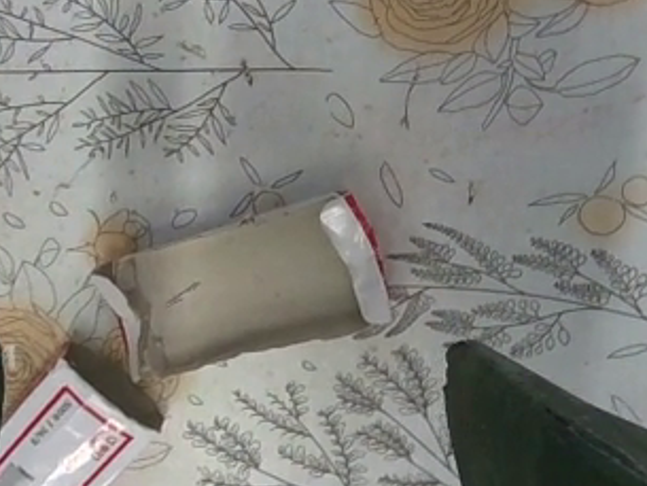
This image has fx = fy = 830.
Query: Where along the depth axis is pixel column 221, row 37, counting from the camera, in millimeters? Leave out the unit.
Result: 230
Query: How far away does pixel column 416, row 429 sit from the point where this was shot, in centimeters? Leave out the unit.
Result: 25
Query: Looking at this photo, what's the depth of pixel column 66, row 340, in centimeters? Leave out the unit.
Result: 25
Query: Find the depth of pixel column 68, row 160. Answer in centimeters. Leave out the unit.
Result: 24
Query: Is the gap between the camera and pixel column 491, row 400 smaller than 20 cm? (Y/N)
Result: Y
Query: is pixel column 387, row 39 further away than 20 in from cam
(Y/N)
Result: N
